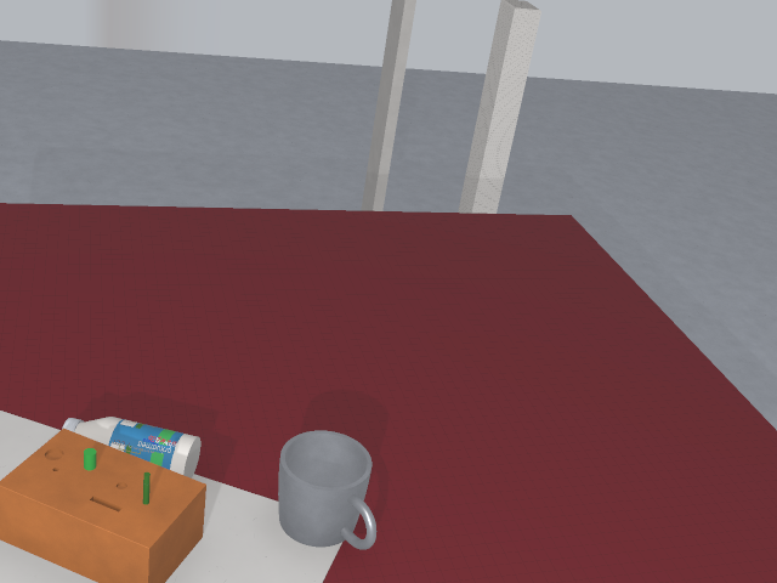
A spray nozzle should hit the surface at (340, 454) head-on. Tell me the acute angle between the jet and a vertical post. 87 degrees
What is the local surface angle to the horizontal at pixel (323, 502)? 88 degrees
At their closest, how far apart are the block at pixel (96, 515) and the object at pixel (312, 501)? 3.0 inches
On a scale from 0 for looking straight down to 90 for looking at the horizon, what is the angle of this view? 61 degrees
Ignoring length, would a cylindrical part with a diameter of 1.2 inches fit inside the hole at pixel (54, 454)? No
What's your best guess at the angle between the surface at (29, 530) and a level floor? 90 degrees
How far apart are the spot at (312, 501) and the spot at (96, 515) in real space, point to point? 8.0 inches
